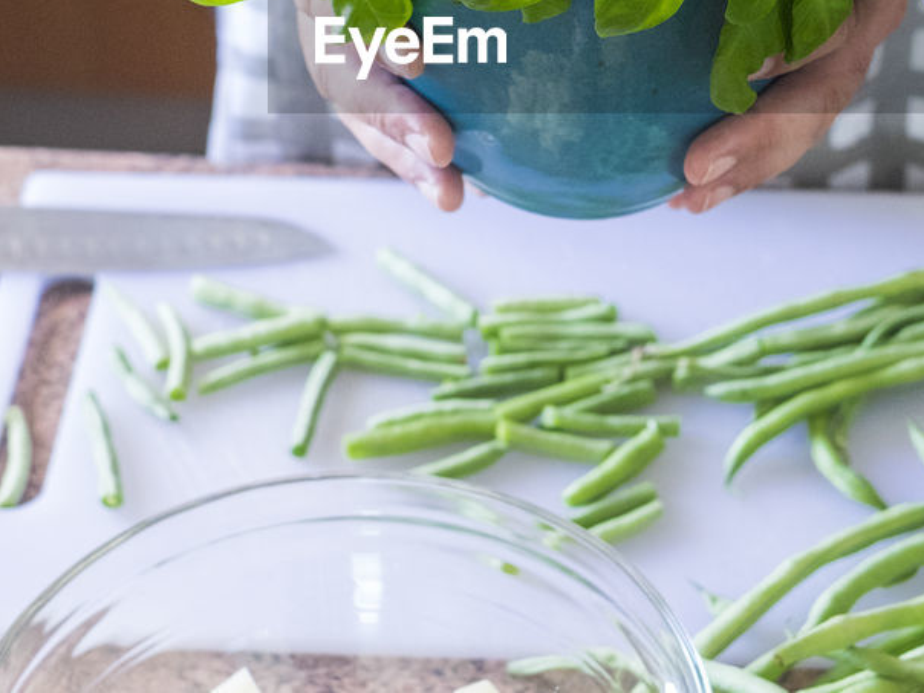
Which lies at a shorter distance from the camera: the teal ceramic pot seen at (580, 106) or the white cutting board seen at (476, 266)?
the teal ceramic pot

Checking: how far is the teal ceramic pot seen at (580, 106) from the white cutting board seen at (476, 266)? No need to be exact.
32 cm

